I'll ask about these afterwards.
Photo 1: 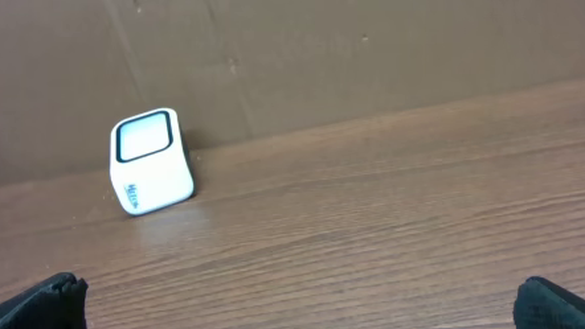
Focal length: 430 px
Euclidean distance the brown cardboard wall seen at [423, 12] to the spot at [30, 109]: 60.9 cm
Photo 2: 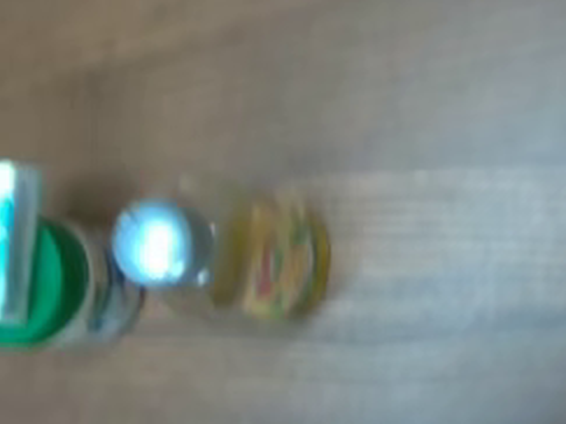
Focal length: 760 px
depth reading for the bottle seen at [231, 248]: 29.8 cm
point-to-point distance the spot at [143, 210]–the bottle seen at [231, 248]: 4.3 cm
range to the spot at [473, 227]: 39.3 cm
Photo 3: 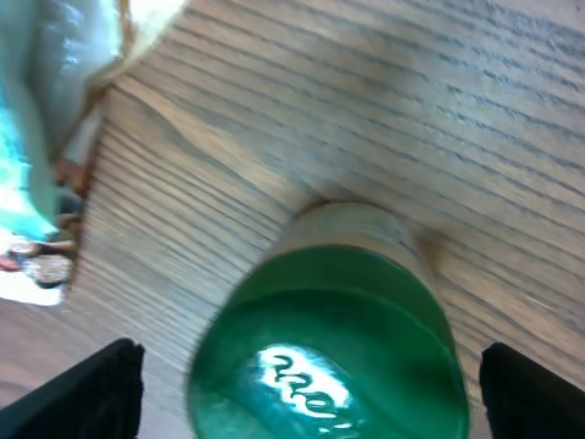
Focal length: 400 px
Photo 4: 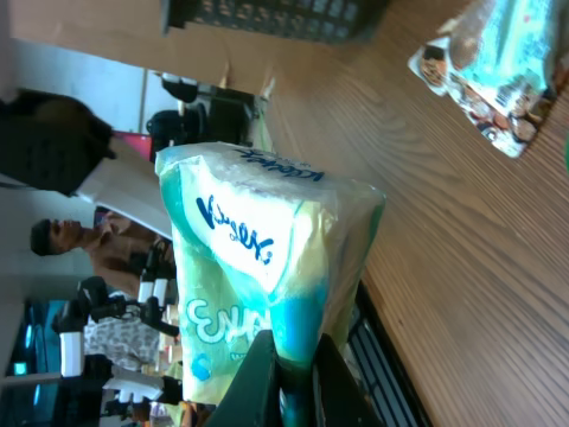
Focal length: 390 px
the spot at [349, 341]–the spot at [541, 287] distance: 26.7 cm
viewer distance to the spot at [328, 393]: 6.5 cm
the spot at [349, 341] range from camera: 50.0 cm
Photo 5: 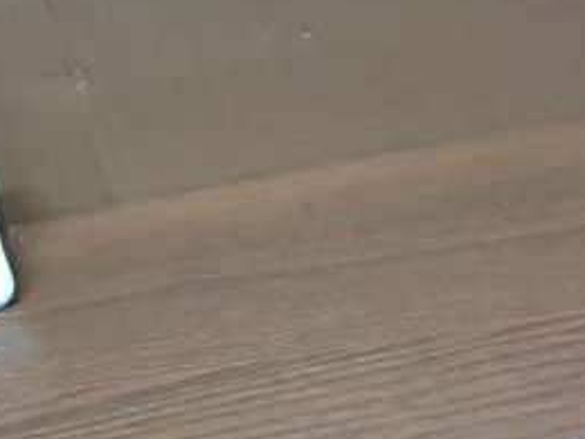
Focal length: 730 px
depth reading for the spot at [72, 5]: 56.6 cm
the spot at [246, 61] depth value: 59.2 cm
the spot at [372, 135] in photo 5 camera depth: 62.5 cm
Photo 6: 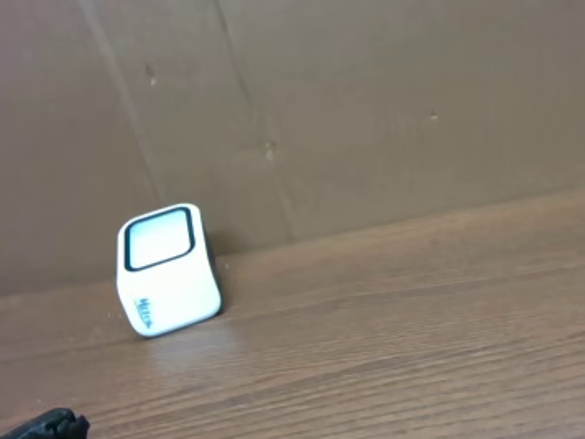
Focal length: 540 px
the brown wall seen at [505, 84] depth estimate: 54.1 cm
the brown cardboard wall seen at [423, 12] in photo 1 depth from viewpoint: 54.3 cm
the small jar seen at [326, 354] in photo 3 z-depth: 7.9 cm
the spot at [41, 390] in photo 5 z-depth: 42.3 cm
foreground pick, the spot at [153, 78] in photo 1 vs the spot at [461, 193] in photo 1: the spot at [461, 193] in photo 1
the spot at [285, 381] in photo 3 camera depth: 8.2 cm
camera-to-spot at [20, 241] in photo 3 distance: 16.9 cm
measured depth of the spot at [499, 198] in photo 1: 38.9 cm
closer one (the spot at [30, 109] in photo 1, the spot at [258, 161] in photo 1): the spot at [258, 161] in photo 1
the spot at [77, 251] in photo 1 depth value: 50.4 cm
